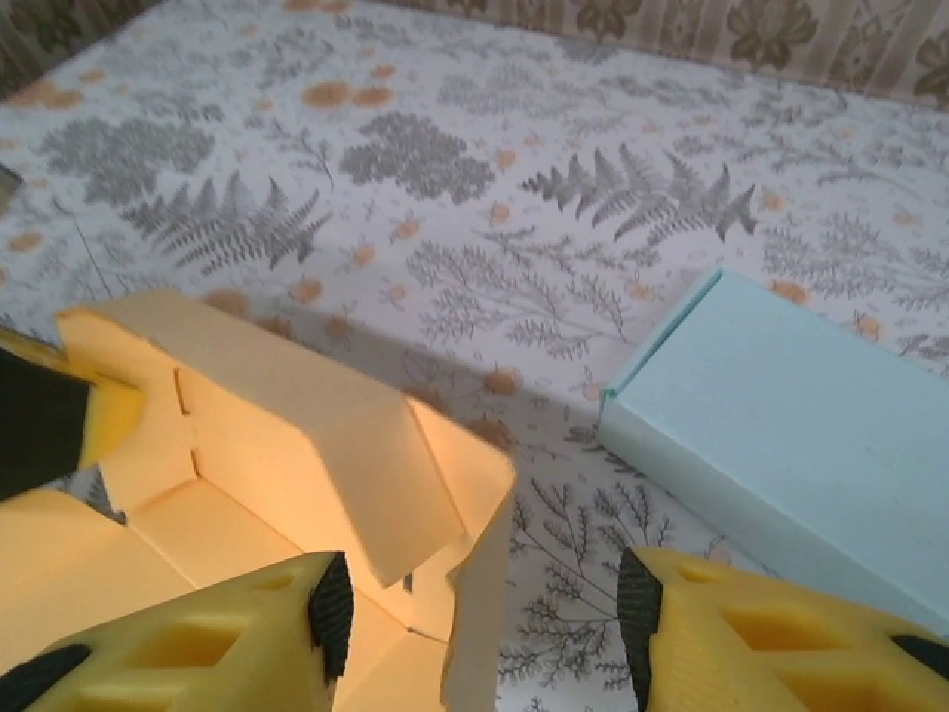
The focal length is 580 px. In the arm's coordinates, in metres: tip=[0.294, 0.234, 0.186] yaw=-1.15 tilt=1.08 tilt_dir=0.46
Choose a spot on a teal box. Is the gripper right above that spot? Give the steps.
Teal box: at (795, 433)
Where the gripper would land: (515, 699)
Offset right in the picture ≈ 0.123 m
Offset up in the picture ≈ 0.089 m
Picture right, in the arm's axes = (cos(yaw), sin(yaw)) = (cos(-1.15), sin(-1.15)) = (0.408, -0.913)
Picture up, in the arm's axes = (-sin(yaw), cos(yaw)) = (0.913, 0.408)
Move = offset right × picture right + offset up × picture up = 0.123 × (0.408, -0.913) + 0.089 × (0.913, 0.408) = (0.131, -0.076) m
Goal = tip + move = (0.294, 0.234) + (0.131, -0.076) = (0.425, 0.158) m
Length of the move = √(0.131² + (-0.076)²) = 0.151 m
Lined up (within 0.02 m)? 0.151 ≥ 0.02, so no
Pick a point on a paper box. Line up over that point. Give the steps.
Paper box: at (264, 456)
Where the gripper would land: (515, 699)
Offset right in the picture ≈ -0.099 m
Offset up in the picture ≈ 0.086 m
Picture right, in the arm's axes = (cos(yaw), sin(yaw)) = (cos(-1.15), sin(-1.15)) = (0.408, -0.913)
Picture up, in the arm's axes = (-sin(yaw), cos(yaw)) = (0.913, 0.408)
Move = offset right × picture right + offset up × picture up = -0.099 × (0.408, -0.913) + 0.086 × (0.913, 0.408) = (0.038, 0.125) m
Goal = tip + move = (0.294, 0.234) + (0.038, 0.125) = (0.332, 0.359) m
Length of the move = √(0.038² + 0.125²) = 0.131 m
Lined up to begin with (within 0.02 m)? 0.131 ≥ 0.02, so no
